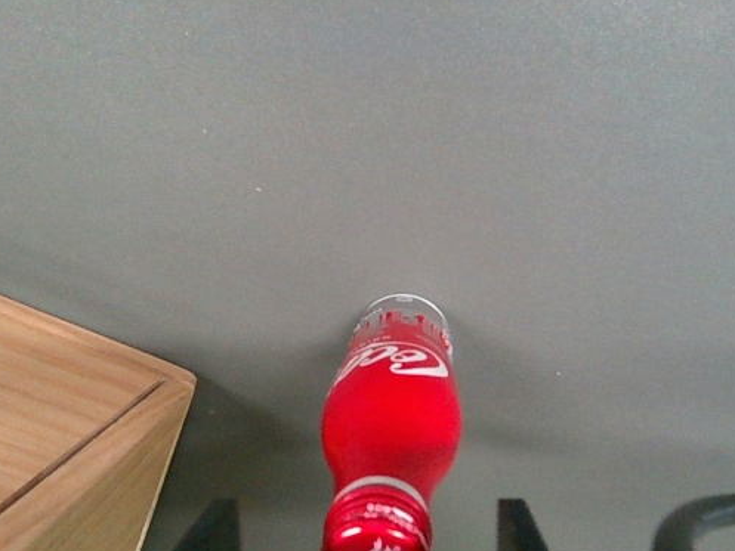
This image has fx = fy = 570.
fingertips to the bottle located at [391, 430], forward component along the gripper's pointing direction only in centimeters? Round it. Number only.
3
